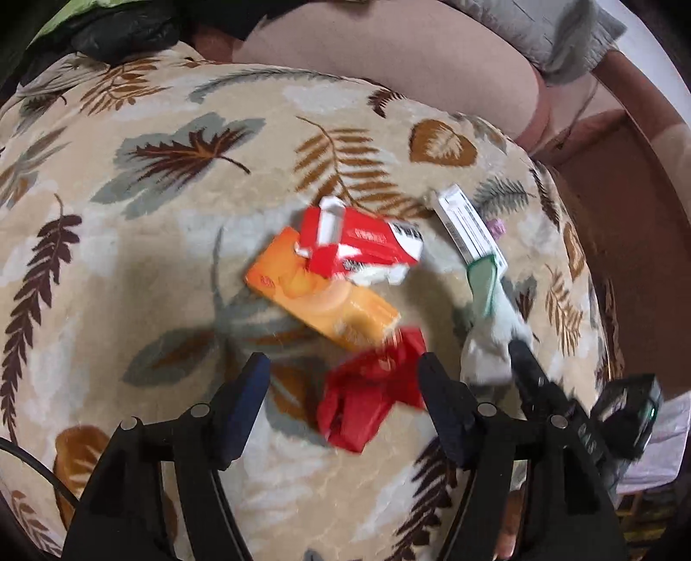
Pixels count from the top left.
Compare the depth of pixel column 152, row 330 and pixel column 296, row 159; which is closer to the camera? pixel column 152, row 330
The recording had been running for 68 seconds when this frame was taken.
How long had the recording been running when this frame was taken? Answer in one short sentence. It had been running for 68 seconds.
Let me know the depth of the orange packet near column 319, row 293. [mm] A rough figure will do. Write numbers in words. one hundred sixty-seven millimetres
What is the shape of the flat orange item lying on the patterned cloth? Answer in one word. Rectangular
From the camera's point of view, which is nearer: the torn red-and-white carton near column 358, row 245 or pixel column 301, row 117? the torn red-and-white carton near column 358, row 245
How far into the scene is the crumpled red wrapper near column 371, row 392, counting from the camera (mm)? A rough figure will do. Write numbers in words. one hundred thirty-six millimetres
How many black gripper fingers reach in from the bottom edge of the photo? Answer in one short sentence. There are two black gripper fingers.
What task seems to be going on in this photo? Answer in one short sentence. A gripper seems to be picking up small items scattered on a cloth.
